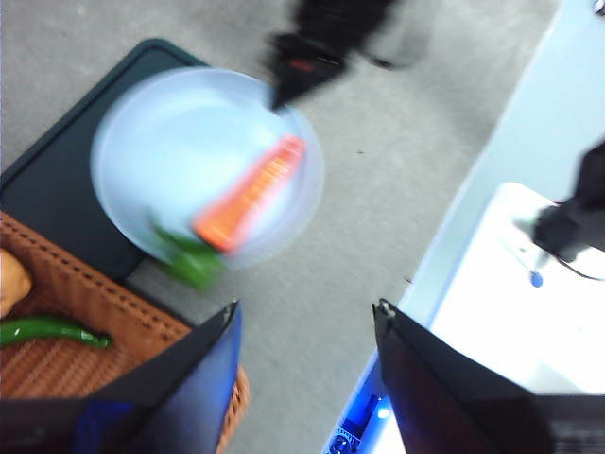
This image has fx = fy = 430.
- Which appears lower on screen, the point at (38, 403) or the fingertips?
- In the image, the point at (38, 403) appears lower than the fingertips.
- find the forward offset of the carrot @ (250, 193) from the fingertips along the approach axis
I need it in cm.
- It's 28.6 centimetres.
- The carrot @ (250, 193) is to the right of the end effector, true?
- Nope
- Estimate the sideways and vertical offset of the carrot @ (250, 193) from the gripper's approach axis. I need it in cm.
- The gripper should go 5.8 centimetres to the left and 4.1 centimetres down.
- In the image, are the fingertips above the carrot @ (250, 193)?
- Nope.
